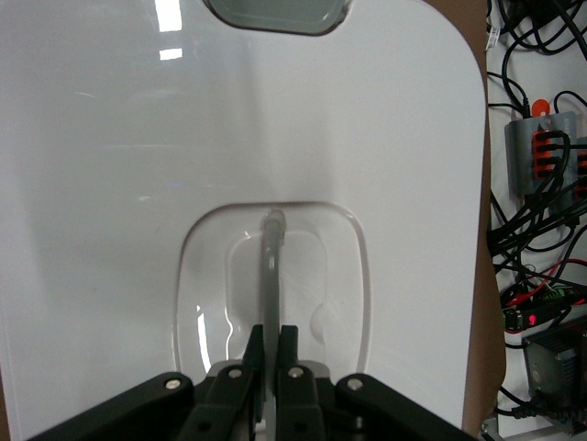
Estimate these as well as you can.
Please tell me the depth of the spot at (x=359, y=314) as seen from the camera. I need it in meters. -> 0.182 m
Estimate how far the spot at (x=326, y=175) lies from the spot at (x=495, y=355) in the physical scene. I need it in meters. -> 0.437 m
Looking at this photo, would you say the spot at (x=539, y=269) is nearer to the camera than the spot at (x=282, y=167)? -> No
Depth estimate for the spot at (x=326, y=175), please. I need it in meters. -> 0.167 m
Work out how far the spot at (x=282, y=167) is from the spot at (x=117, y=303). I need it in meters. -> 0.095 m
